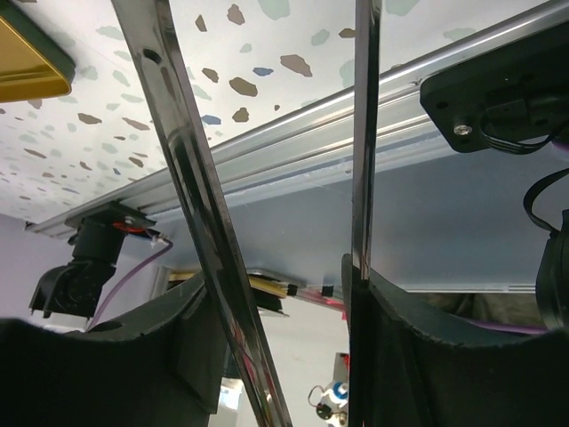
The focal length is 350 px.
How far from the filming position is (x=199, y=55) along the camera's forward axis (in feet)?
0.654

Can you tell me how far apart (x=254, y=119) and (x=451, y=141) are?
0.440 feet

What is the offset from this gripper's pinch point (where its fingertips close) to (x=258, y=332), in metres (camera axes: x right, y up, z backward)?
(-0.008, -0.013, 0.054)

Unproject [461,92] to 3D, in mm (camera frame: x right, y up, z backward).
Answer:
(91, 68, -185)

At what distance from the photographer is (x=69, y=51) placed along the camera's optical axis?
0.690 feet

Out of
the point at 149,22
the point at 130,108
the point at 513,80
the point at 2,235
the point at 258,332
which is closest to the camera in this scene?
the point at 149,22

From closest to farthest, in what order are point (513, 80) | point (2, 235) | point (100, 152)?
point (513, 80), point (100, 152), point (2, 235)

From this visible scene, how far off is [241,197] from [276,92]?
17.5 cm

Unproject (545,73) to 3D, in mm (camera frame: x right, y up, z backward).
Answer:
(123, 70, -167)

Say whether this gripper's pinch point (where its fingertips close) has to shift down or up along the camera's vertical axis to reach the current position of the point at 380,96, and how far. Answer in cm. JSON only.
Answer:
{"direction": "up", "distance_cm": 9.1}

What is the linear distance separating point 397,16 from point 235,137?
153 millimetres

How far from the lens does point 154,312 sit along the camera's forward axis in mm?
83

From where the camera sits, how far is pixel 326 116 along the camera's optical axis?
0.767ft

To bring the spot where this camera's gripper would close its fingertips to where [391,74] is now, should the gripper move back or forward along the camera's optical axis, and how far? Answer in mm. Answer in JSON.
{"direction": "forward", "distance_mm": 42}

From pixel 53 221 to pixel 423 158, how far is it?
0.641 metres

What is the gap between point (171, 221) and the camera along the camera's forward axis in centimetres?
50.3

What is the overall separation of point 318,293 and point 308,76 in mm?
742

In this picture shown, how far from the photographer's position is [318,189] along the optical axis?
0.332 meters

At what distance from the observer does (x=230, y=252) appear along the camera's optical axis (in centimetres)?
9.1

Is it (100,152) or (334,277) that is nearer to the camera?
(100,152)

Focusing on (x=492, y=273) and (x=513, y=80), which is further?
(x=492, y=273)

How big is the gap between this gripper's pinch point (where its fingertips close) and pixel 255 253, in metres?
0.466

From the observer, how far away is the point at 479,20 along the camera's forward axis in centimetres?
15.5

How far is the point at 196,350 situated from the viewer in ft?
0.282

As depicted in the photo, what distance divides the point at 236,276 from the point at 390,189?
0.798ft

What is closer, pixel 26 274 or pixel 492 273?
pixel 492 273

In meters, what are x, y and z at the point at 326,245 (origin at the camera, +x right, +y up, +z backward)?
(0.050, -0.039, -0.503)
